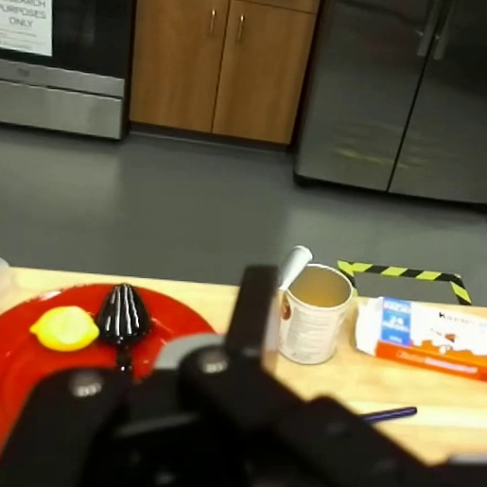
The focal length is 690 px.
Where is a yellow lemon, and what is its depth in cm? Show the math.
Location: (66, 330)
Edge pixels: (45, 347), (86, 312)
Span in pixels = sqrt((86 - 45)^2 + (347 - 312)^2) = 54 px
Actual span: about 5.3 cm
Depth = focal length * actual span / span in pixels = 690 * 5.3 / 54 = 67.7 cm
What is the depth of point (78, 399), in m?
0.10
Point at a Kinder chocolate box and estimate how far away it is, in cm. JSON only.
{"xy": [449, 342], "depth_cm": 84.6}
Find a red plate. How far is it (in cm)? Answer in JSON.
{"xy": [8, 358], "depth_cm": 71.5}
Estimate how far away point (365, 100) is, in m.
2.88
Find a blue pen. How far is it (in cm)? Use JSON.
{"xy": [394, 413], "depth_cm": 77.0}
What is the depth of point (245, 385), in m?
0.11
